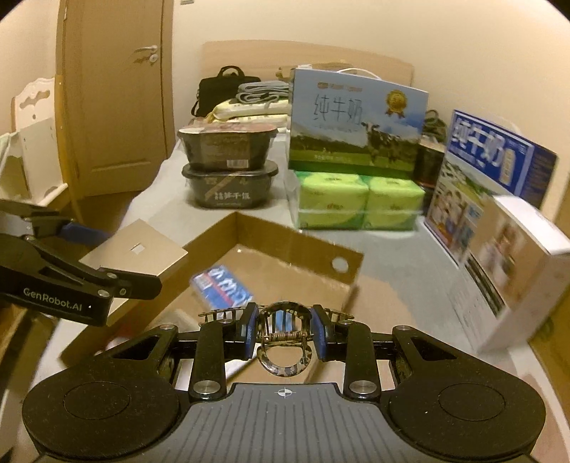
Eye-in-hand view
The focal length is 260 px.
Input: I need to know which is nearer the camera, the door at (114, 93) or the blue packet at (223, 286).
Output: The blue packet is closer.
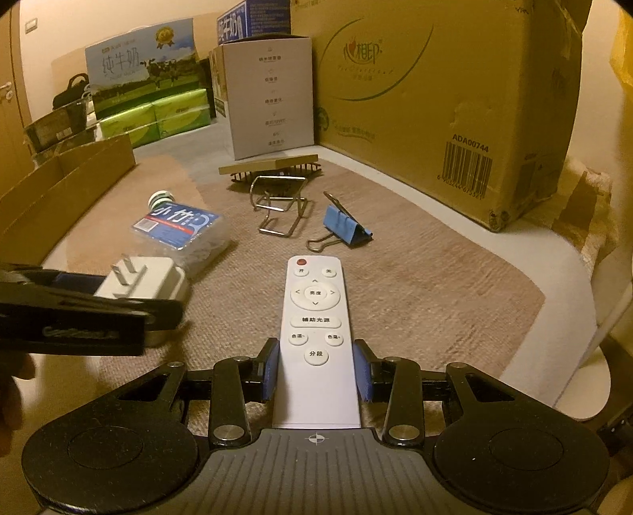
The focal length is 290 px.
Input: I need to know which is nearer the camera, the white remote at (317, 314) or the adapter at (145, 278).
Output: The white remote is closer.
